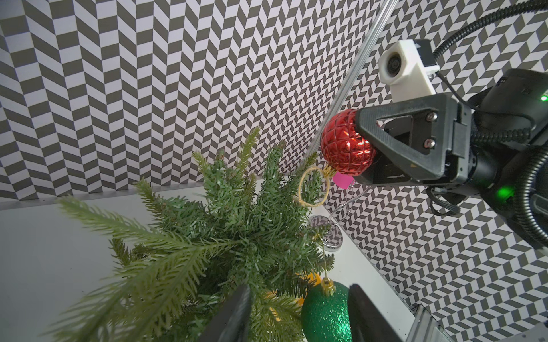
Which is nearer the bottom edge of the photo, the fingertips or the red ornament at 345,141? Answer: The fingertips are nearer the bottom of the photo than the red ornament at 345,141.
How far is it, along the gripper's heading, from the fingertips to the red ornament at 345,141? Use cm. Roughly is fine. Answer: 9 centimetres along the approach axis.
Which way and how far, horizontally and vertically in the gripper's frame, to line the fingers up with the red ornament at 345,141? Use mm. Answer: Go 48 millimetres right and 43 millimetres up.
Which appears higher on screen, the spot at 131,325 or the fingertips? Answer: In the picture, the fingertips appear higher than the spot at 131,325.
